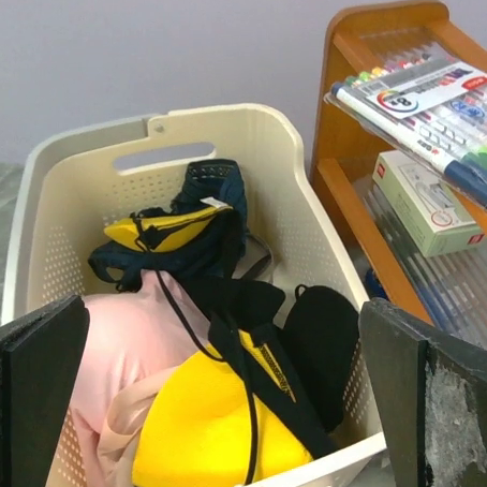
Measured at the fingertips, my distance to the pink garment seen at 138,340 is 255 millimetres.
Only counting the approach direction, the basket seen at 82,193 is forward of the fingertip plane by 295 millimetres.
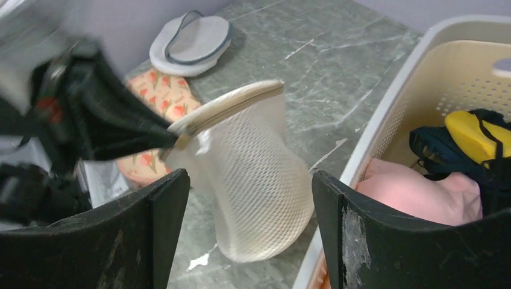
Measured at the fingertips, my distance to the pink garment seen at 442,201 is 212 millimetres.
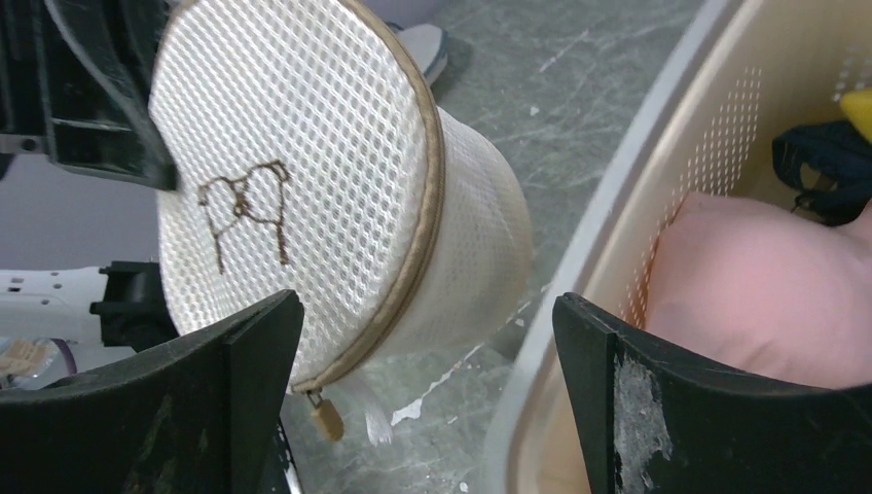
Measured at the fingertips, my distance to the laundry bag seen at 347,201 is 44 millimetres.
